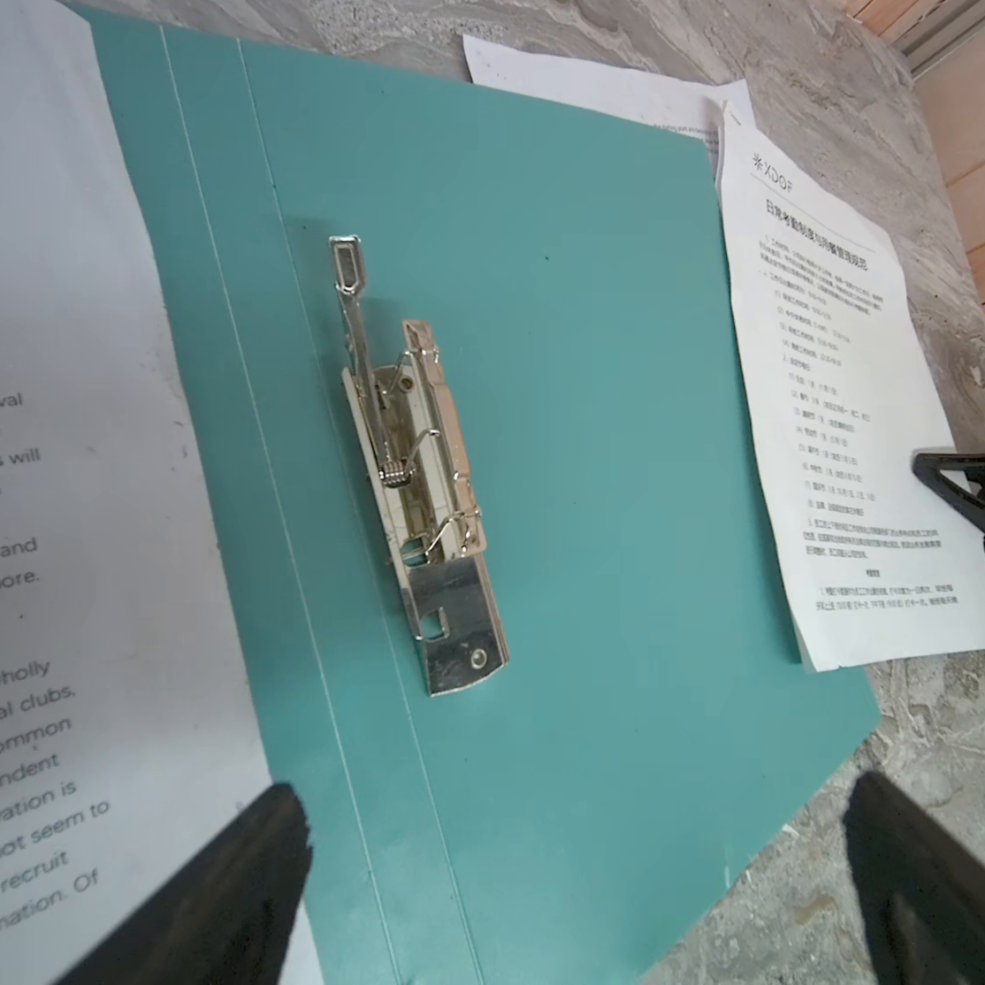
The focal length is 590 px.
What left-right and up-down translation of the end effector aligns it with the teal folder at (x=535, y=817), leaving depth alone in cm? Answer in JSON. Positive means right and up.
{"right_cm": -1.2, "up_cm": -9.3}

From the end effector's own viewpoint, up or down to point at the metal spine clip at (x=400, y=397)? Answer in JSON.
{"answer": "up"}

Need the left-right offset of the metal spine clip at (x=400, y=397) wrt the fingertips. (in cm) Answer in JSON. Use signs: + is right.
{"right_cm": -5.3}

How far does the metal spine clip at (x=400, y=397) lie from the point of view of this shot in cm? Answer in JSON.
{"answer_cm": 18.7}

